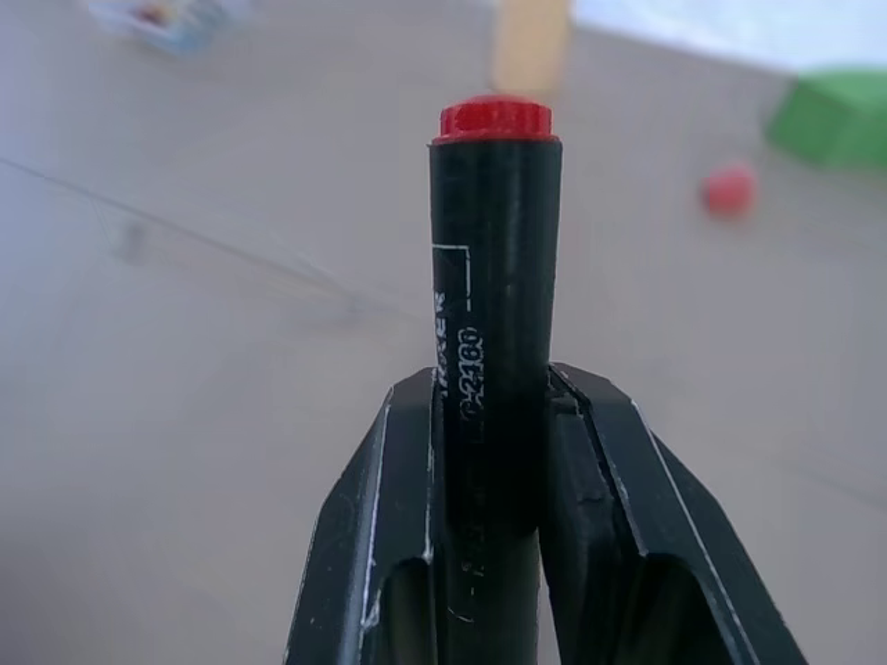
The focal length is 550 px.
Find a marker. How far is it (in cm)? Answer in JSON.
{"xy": [496, 148], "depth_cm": 7.0}
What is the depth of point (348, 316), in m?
0.31
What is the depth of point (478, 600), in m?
0.08
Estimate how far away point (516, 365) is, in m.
0.07
